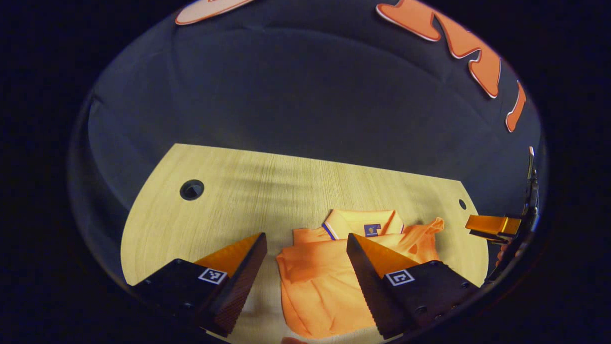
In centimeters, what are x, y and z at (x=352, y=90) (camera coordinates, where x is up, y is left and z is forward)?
(16.3, -8.2, 23.9)

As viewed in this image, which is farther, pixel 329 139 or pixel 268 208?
pixel 329 139

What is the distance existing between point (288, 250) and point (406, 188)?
36.1 cm

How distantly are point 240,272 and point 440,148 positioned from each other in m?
0.510

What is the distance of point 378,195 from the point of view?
0.349 m

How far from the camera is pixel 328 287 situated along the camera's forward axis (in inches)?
6.98

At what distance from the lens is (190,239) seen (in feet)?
0.655

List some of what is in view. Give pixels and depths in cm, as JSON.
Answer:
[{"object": "wooden table", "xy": [227, 199], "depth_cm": 28.0}, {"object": "orange polo shirt", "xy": [327, 284], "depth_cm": 18.1}]

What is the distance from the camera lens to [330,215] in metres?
0.283

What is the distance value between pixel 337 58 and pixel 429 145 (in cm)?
33.1

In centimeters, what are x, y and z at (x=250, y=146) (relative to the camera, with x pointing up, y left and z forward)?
(7.1, 13.7, 37.8)

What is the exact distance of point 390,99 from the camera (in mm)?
243

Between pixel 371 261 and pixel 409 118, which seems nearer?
pixel 371 261

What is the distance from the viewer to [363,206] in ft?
1.047

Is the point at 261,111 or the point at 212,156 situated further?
the point at 212,156

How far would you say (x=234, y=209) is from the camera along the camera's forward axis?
0.875 ft

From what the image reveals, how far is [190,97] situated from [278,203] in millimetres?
321

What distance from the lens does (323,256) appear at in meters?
0.218
